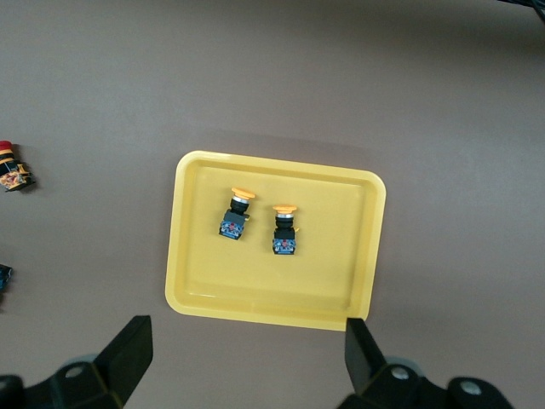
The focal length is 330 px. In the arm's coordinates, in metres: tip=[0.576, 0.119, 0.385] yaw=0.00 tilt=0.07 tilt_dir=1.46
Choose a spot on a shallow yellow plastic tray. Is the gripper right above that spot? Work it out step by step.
Shallow yellow plastic tray: pixel (220, 277)
Going straight down, the gripper lands at: (264, 230)
Error right in the image ≈ -0.076 m
Error up in the image ≈ -0.078 m
Image right, in the arm's axes = (cos(yaw), sin(yaw)) = (cos(0.00), sin(0.00)) = (1.000, 0.000)
Image up, in the arm's axes = (-sin(yaw), cos(yaw)) = (0.000, 1.000)
Move = error right × image right + error up × image up = -0.076 × (1.000, 0.000) + (-0.078) × (0.000, 1.000) = (-0.076, -0.078) m
Target = tip + move = (0.576, 0.119) + (-0.076, -0.078) = (0.500, 0.041) m
Length of the move = √((-0.076)² + (-0.078)²) = 0.109 m
Lined up (within 0.02 m)? 0.109 ≥ 0.02, so no
